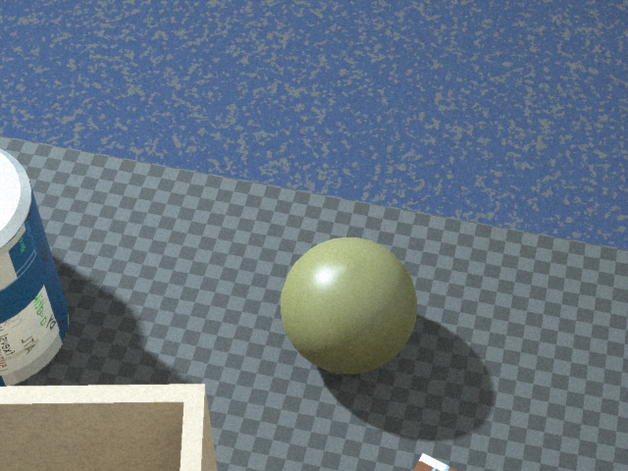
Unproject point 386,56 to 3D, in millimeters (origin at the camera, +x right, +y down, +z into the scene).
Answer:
(110, -272, 1834)

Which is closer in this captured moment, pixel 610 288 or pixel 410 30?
pixel 610 288

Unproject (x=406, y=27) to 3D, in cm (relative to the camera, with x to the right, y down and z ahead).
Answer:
(14.4, -32.2, 187.1)

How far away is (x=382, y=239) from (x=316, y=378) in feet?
0.306

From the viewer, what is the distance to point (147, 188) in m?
0.675

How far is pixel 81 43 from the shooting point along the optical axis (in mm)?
1851

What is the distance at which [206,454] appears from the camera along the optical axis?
41.0cm

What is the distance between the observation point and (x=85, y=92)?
1789mm

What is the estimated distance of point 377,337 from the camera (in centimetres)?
56.1

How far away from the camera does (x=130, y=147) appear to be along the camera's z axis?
5.659 feet

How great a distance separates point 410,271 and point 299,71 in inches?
47.49

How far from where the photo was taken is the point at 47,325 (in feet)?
1.919

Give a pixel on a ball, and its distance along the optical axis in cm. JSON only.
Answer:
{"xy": [348, 305], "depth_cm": 55.5}

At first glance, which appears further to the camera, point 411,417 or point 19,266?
point 411,417

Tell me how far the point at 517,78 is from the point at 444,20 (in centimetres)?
16.2

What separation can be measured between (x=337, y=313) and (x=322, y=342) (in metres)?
0.017

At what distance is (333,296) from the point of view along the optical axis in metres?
0.557

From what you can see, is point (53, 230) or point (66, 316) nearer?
point (66, 316)
